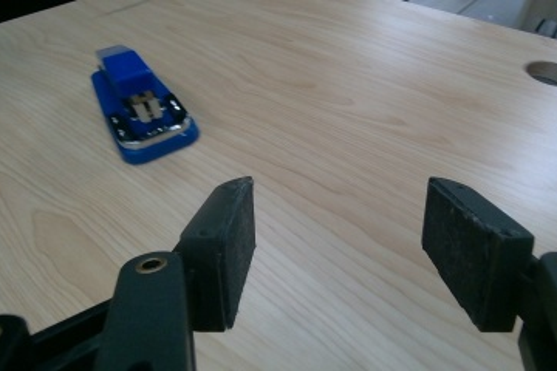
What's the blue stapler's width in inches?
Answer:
roughly 2.0 inches
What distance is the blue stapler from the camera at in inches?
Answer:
roughly 9.8 inches
